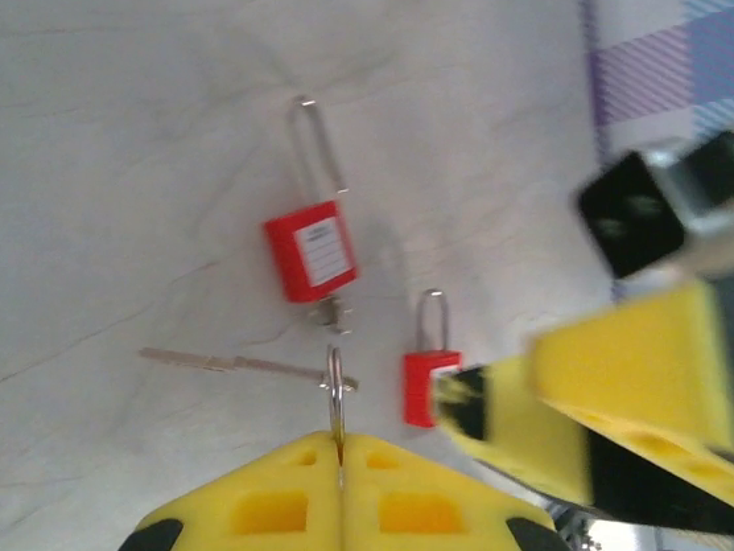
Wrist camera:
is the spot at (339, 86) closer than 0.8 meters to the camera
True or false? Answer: True
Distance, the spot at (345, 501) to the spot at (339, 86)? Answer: The spot at (339, 86) lies at a distance from the spot at (345, 501) of about 0.280 meters.
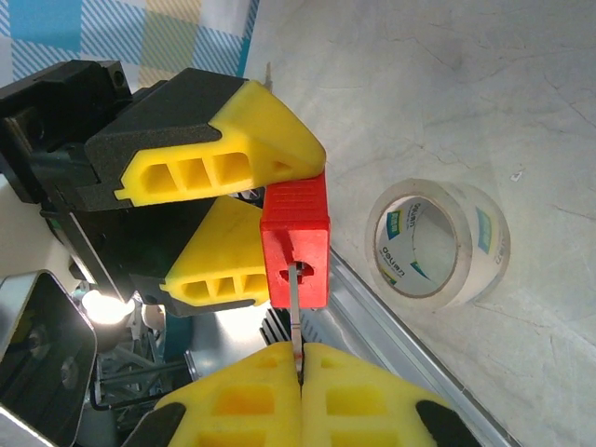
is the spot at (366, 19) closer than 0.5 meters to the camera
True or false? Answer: True
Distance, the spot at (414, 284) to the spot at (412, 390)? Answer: The spot at (412, 390) lies at a distance from the spot at (414, 284) of about 0.250 meters.
